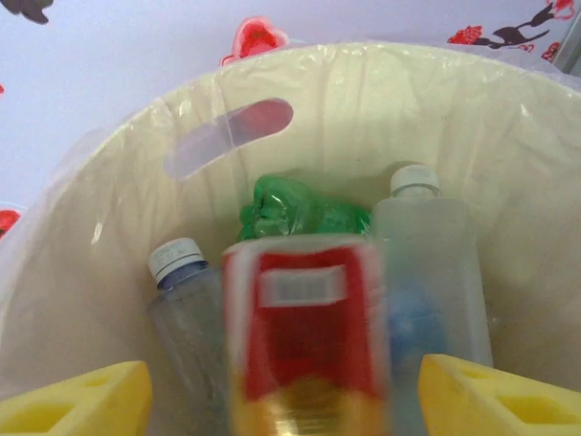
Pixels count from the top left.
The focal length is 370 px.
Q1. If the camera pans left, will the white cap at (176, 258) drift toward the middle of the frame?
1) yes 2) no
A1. 1

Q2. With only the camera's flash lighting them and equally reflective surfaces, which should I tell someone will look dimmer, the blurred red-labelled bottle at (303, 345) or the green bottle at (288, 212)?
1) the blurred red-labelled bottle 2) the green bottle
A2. 2

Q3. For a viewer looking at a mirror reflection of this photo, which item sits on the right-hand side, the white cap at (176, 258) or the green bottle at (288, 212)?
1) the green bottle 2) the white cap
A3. 2

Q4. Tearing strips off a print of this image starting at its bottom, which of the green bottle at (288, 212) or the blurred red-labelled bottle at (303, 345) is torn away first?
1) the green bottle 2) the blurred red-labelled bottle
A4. 2

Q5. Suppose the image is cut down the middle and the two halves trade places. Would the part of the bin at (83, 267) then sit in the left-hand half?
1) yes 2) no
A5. 2

